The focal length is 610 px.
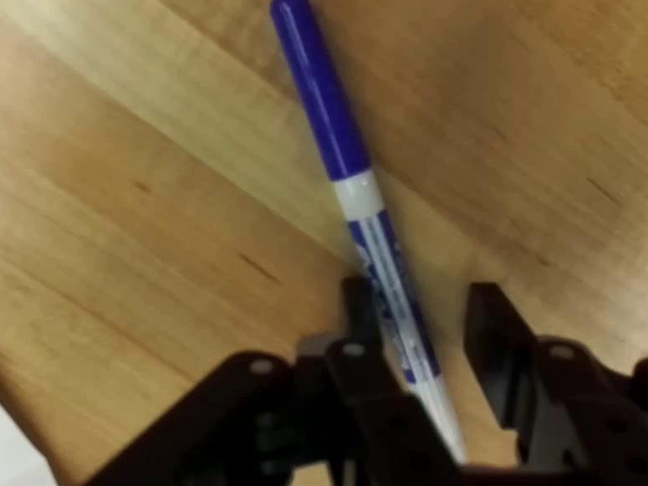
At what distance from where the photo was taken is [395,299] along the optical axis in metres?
0.16

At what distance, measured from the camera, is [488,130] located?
16.7cm

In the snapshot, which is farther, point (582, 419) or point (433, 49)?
point (433, 49)

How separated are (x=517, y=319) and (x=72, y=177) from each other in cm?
11.7

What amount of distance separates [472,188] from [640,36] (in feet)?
0.20

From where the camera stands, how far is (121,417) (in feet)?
0.55

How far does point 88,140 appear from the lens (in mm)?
158

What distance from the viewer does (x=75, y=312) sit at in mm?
163

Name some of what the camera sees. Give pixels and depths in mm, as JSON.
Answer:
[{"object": "table", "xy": [155, 248], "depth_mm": 163}, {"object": "blue marker", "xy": [372, 227], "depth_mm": 160}, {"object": "blue cap", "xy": [319, 89], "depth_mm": 153}]

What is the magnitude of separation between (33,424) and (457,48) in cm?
15.3

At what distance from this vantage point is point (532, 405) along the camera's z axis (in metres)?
0.13

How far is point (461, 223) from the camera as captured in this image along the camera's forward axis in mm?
170

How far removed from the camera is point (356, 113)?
16.3cm

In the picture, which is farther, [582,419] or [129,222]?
[129,222]

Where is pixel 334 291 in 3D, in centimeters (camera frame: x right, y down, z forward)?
(0.3, 1.3, 16.9)

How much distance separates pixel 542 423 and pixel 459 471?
4.3 cm

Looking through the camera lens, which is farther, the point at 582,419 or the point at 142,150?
the point at 142,150

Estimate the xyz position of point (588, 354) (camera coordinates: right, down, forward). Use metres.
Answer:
(0.054, 0.023, 0.127)
